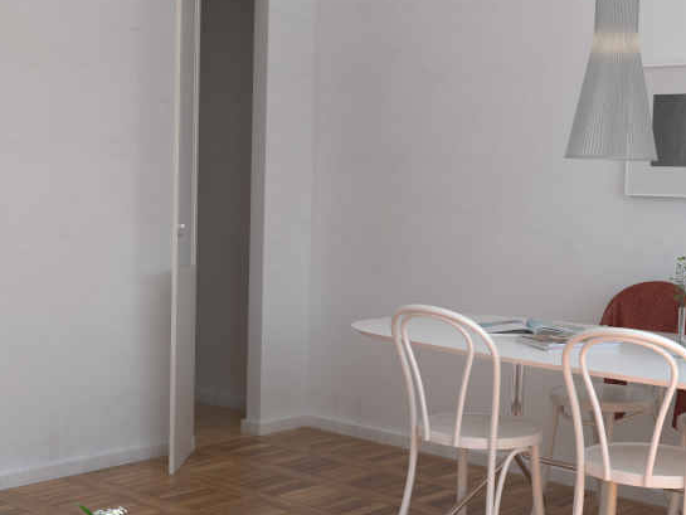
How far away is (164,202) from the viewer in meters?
5.08

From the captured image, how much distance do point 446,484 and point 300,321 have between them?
54.1 inches

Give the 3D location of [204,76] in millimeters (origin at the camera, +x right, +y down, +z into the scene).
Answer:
(-773, -1016, 6313)

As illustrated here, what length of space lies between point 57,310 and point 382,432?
170 cm

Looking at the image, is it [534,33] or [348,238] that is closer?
[534,33]

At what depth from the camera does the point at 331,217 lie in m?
5.68

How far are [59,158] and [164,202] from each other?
568 mm

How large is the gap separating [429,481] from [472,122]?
1.62 metres

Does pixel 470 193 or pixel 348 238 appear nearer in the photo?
pixel 470 193

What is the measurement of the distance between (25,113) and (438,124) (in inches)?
72.2

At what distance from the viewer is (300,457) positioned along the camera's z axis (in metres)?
5.16

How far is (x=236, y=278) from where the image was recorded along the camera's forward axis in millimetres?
6190

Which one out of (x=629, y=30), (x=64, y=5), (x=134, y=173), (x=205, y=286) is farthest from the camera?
(x=205, y=286)

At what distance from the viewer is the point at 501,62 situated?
495 cm

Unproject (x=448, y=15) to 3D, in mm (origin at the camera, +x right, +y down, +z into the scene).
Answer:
(489, -1115, 5139)

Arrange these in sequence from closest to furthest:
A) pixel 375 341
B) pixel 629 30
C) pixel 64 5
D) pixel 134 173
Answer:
pixel 629 30
pixel 64 5
pixel 134 173
pixel 375 341

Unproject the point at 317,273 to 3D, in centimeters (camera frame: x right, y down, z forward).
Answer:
(-13, 8, 576)

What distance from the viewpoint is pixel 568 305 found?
15.6 ft

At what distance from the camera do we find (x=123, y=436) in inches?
197

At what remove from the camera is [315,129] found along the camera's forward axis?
18.8 feet

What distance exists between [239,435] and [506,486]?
1496mm

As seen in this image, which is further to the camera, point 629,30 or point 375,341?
point 375,341

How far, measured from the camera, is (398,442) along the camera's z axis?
5.41 metres
